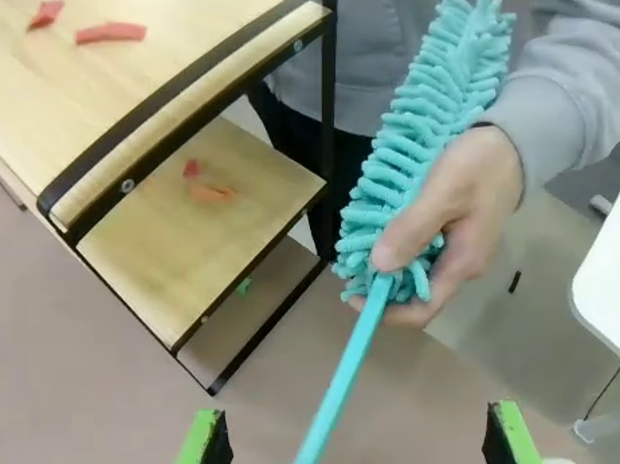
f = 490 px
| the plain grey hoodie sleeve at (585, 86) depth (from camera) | 11.8 inches |
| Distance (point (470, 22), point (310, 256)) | 13.1 inches |
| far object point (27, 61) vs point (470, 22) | point (470, 22) |
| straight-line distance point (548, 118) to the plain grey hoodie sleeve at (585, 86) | 2.1 inches |
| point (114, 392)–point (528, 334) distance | 51.1 inches |
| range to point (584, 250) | 61.5 inches |
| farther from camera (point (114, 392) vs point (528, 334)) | point (528, 334) |
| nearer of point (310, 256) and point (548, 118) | point (548, 118) |
